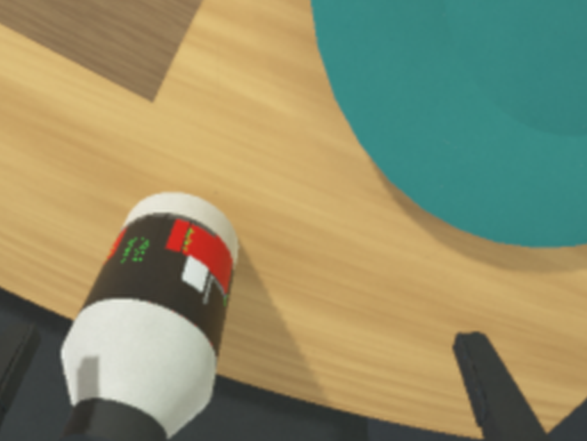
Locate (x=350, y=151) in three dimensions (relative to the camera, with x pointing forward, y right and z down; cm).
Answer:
(19.7, 2.2, -2.6)

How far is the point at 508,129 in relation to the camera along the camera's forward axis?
184 millimetres

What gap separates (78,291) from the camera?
24.4 cm

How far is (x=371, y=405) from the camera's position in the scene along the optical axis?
285 millimetres

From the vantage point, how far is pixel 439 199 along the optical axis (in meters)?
0.190

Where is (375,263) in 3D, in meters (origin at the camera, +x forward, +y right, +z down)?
(0.227, 0.036, 0.019)

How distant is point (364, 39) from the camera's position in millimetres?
160

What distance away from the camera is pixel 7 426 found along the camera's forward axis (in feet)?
1.289

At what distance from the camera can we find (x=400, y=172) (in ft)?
0.604

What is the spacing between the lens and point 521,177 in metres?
0.190

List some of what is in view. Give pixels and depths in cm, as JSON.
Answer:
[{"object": "bottle", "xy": [147, 339], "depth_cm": 14.6}]
